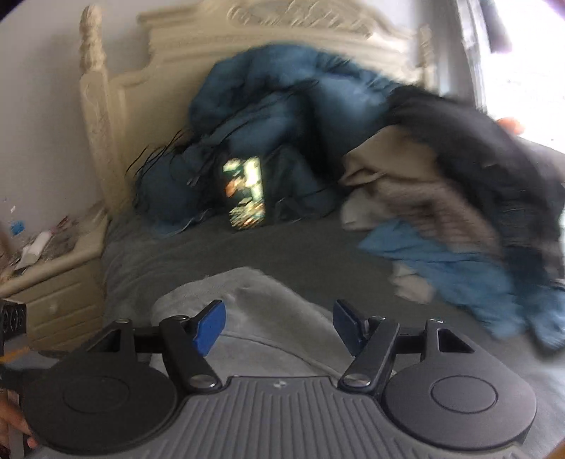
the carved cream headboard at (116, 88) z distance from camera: 656 mm
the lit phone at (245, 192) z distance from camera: 562 mm
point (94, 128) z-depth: 649 mm
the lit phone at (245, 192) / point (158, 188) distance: 252 mm
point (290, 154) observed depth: 599 mm
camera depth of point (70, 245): 597 mm
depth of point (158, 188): 623 mm
